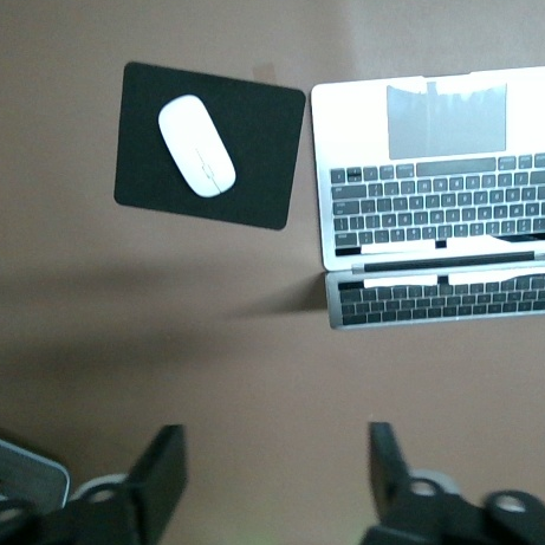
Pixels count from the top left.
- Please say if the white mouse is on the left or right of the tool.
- Left, that's it.
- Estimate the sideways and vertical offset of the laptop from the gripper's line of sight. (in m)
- Just 0.174 meters to the right and 0.141 meters up.
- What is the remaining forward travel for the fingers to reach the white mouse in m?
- Approx. 0.356 meters.
